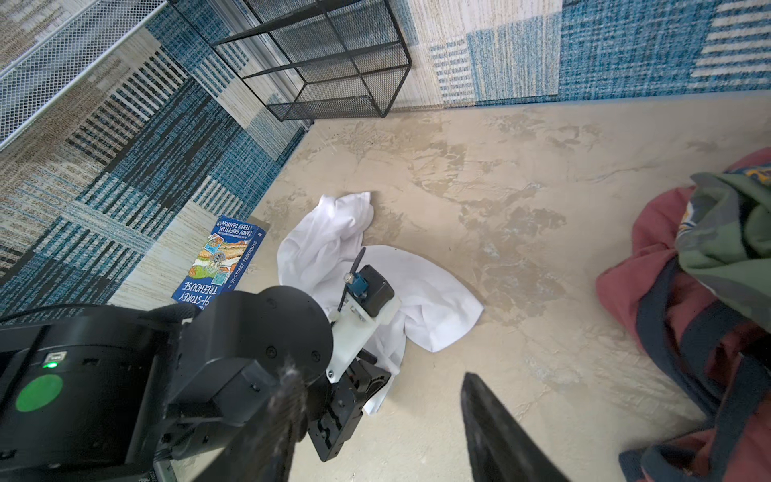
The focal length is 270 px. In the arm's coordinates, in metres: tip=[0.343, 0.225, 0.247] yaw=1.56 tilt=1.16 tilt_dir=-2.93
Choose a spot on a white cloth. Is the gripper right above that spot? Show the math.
White cloth: at (440, 310)
Spot straight below the gripper: (486, 430)
Gap right in the picture ≈ -0.022 m
Gap up in the picture ≈ 0.106 m
Picture right, in the arm's axes = (cos(yaw), sin(yaw)) = (cos(1.56), sin(1.56)) = (0.011, 1.000)
Picture up, in the arm's axes = (-sin(yaw), cos(yaw)) = (-1.000, 0.011)
Move = gap right · picture right + gap up · picture up = -0.022 · (0.011, 1.000) + 0.106 · (-1.000, 0.011) = (-0.106, -0.021) m
Target = tip + move = (0.343, 0.225) + (-0.106, -0.021) = (0.237, 0.204) m
Distance to move = √((-0.106)² + (-0.021)²) = 0.108 m
Lined up (within 0.02 m)? 0.108 ≥ 0.02, so no
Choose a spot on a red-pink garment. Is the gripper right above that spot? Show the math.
Red-pink garment: at (625, 283)
Spot straight below the gripper: (486, 430)
Gap right in the picture ≈ 0.143 m
Gap up in the picture ≈ 0.092 m
Picture right, in the arm's axes = (cos(yaw), sin(yaw)) = (cos(1.56), sin(1.56)) = (0.011, 1.000)
Picture up, in the arm's axes = (-sin(yaw), cos(yaw)) = (-1.000, 0.011)
Move = gap right · picture right + gap up · picture up = 0.143 · (0.011, 1.000) + 0.092 · (-1.000, 0.011) = (-0.090, 0.144) m
Target = tip + move = (0.343, 0.225) + (-0.090, 0.144) = (0.253, 0.369) m
Distance to move = √((-0.090)² + 0.144²) = 0.170 m
Lined up (within 0.02 m)? 0.170 ≥ 0.02, so no
